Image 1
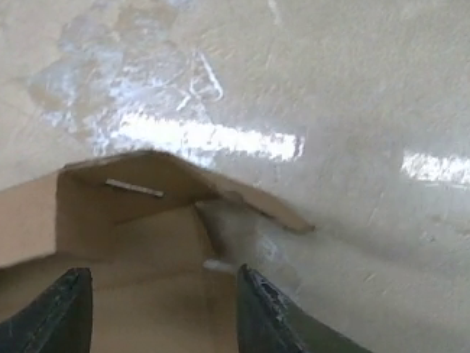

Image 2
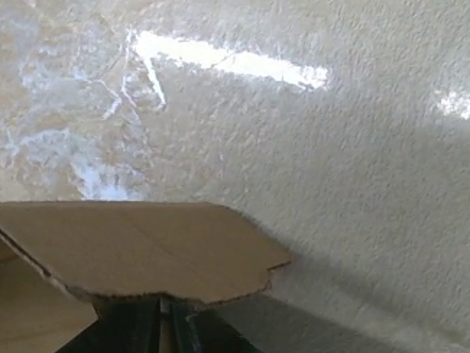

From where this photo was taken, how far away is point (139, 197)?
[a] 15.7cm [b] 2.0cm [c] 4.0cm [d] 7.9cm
[a] 15.7cm
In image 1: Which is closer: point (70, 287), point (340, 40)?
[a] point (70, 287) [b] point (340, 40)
[a] point (70, 287)
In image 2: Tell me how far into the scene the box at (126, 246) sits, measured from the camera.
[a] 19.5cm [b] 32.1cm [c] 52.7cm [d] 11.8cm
[d] 11.8cm
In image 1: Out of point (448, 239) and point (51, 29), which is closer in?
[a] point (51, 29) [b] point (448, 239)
[b] point (448, 239)
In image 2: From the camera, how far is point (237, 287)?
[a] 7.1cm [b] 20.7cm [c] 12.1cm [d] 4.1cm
[c] 12.1cm
